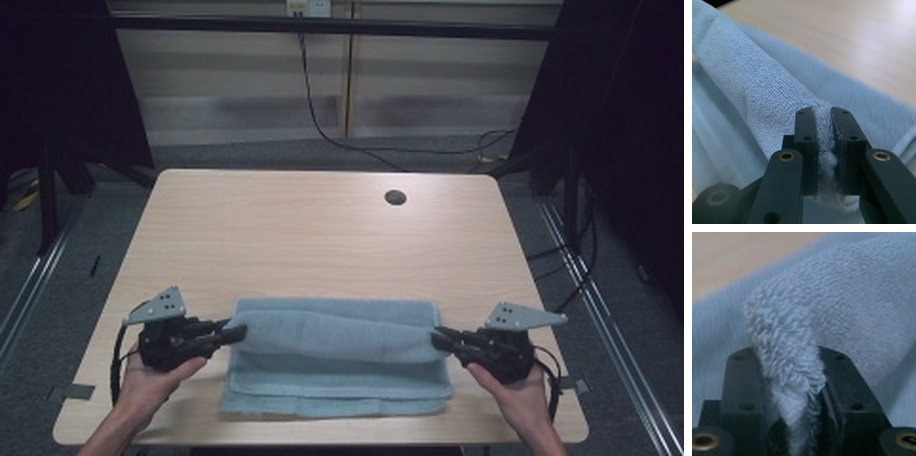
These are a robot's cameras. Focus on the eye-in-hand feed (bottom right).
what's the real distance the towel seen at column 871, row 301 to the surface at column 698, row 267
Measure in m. 0.195 m
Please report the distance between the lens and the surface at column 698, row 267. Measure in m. 0.324 m
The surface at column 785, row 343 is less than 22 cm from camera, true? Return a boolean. True
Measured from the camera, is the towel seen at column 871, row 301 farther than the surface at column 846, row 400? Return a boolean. True
